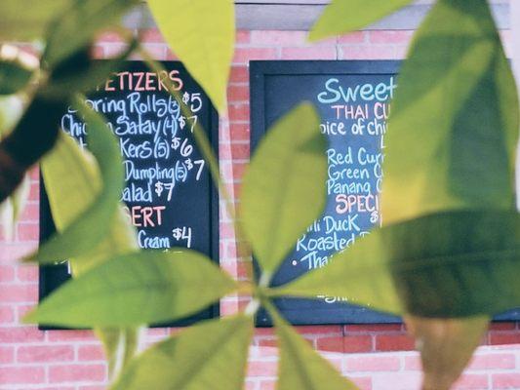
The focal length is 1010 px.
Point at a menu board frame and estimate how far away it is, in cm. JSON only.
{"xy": [213, 199], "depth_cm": 358.7}
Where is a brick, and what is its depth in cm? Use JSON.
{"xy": [76, 373], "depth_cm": 350.2}
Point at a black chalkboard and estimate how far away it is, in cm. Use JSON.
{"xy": [153, 165], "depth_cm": 359.4}
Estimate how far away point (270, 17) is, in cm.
353.4
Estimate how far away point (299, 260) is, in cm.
356.2
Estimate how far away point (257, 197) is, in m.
1.419
